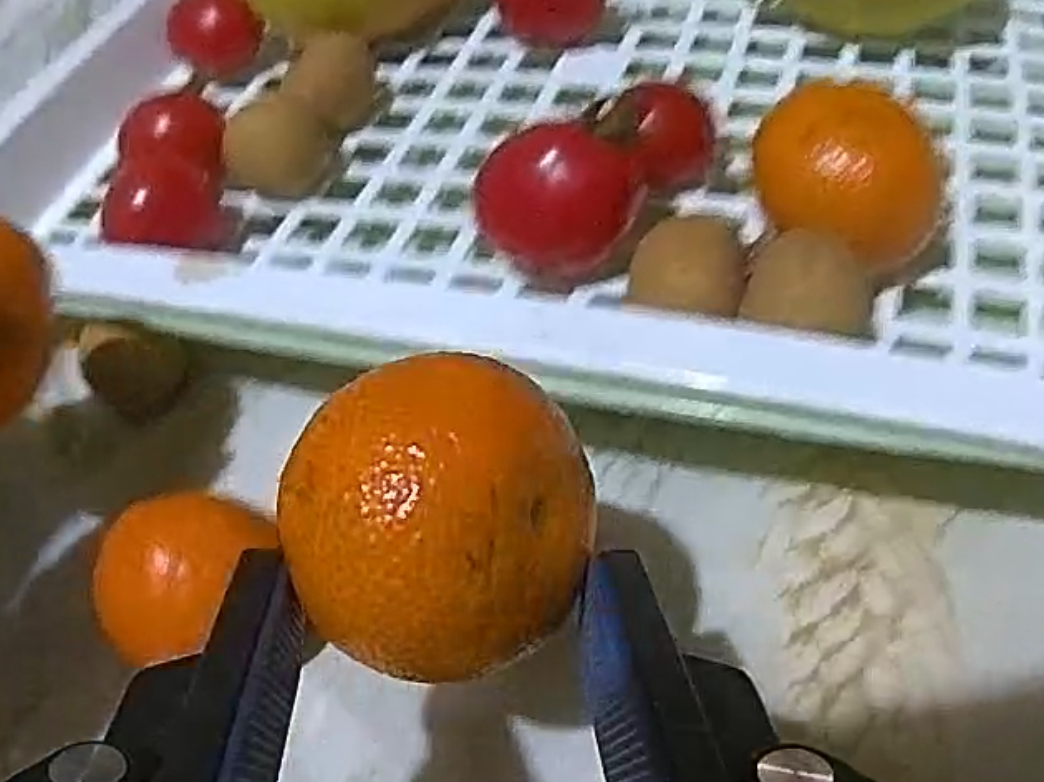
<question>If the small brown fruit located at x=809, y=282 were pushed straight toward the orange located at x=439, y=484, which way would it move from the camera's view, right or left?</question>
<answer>Left.</answer>
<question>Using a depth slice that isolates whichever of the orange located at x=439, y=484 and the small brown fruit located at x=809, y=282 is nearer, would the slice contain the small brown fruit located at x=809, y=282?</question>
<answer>No.</answer>
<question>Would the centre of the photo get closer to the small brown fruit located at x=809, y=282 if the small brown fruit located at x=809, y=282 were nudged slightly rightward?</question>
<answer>No.</answer>
